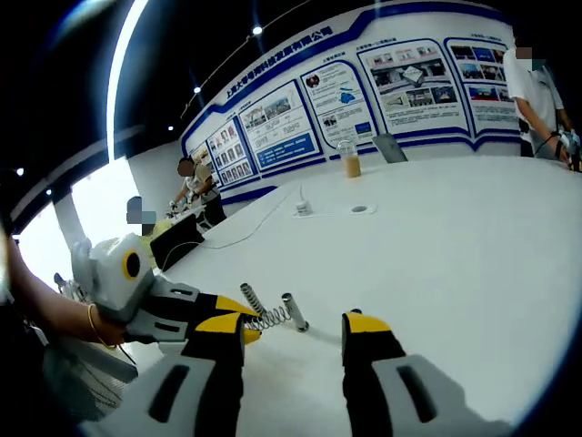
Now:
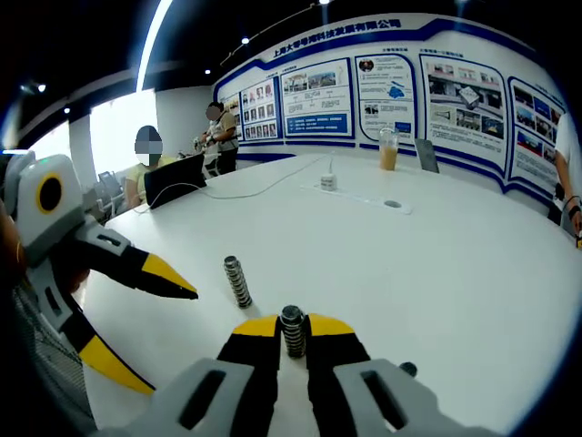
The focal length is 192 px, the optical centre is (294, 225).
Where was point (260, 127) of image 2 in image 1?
[234, 168]
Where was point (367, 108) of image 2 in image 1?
[326, 121]
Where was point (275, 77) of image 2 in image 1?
[235, 117]
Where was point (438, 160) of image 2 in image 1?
[404, 146]
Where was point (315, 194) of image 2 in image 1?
[296, 221]
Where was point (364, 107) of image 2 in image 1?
[322, 122]
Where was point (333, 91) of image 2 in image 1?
[290, 115]
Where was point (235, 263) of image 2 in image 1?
[249, 286]
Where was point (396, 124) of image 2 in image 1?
[356, 127]
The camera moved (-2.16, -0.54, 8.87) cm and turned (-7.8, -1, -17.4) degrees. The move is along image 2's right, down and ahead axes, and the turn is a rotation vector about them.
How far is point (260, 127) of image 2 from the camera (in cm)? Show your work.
Same point in image 1: (234, 168)
Lens distortion: too large to triangulate
Estimated depth ≈ 308.8 cm
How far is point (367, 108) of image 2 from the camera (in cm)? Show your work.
Same point in image 1: (326, 121)
Lens distortion: too large to triangulate
Estimated depth ≈ 176.0 cm
